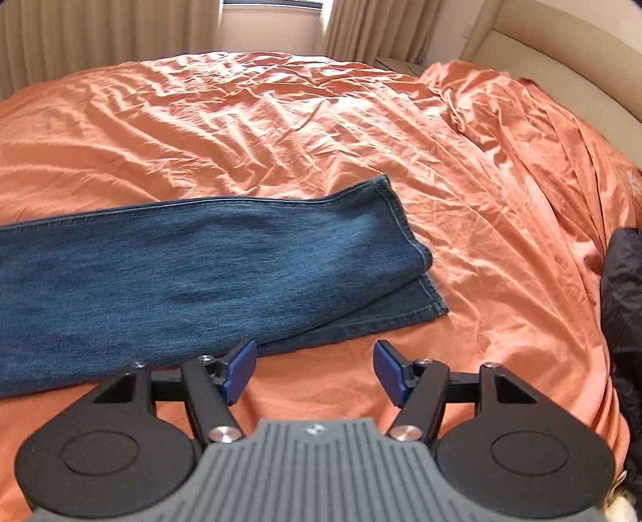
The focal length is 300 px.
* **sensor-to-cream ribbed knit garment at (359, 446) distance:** Can't see any cream ribbed knit garment.
* **pixel (323, 181) or the pants at (188, 258) in front:** The pants at (188, 258).
* **depth at the bed sheet at (278, 131):** 527 millimetres.
* **measured depth of pixel (486, 76):** 800 millimetres.
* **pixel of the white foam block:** Not in view.
